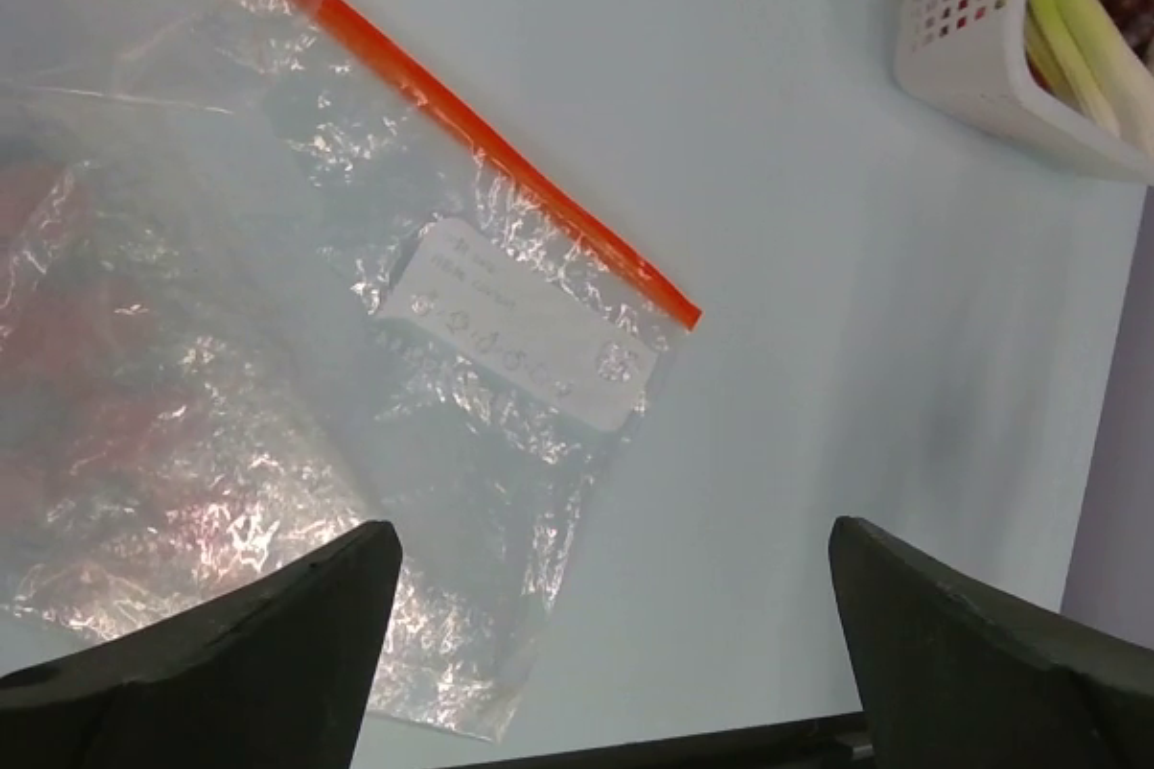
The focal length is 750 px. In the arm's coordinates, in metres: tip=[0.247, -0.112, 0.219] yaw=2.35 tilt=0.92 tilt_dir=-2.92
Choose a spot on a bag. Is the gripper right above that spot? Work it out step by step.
Bag: pixel (461, 442)
Going straight down, the gripper lands at: (333, 425)
Error right in the picture ≈ 0.058 m
Error up in the picture ≈ -0.012 m
Picture right, in the arm's axes = (cos(yaw), sin(yaw)) = (cos(2.35), sin(2.35)) = (-0.703, 0.711)
Picture up, in the arm's axes = (-sin(yaw), cos(yaw)) = (-0.711, -0.703)
Move = error right × picture right + error up × picture up = 0.058 × (-0.703, 0.711) + (-0.012) × (-0.711, -0.703) = (-0.032, 0.050) m
Goal = tip + move = (0.247, -0.112) + (-0.032, 0.050) = (0.215, -0.062) m
Length of the move = √((-0.032)² + 0.050²) = 0.059 m
Lined up (within 0.02 m)? 0.059 ≥ 0.02, so no
